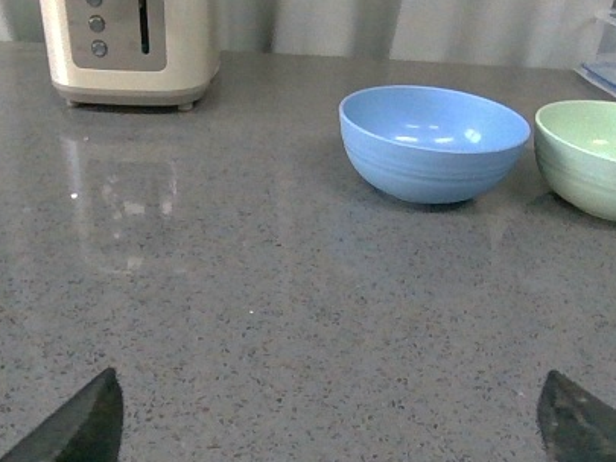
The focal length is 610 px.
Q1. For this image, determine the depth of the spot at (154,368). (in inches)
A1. approximately 10.9 in

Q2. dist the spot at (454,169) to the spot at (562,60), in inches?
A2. approximately 20.7 in

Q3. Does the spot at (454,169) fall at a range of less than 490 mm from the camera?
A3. yes

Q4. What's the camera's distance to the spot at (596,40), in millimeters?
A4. approximately 784 mm

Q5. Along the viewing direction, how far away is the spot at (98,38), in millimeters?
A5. approximately 521 mm

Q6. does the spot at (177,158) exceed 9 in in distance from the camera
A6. yes

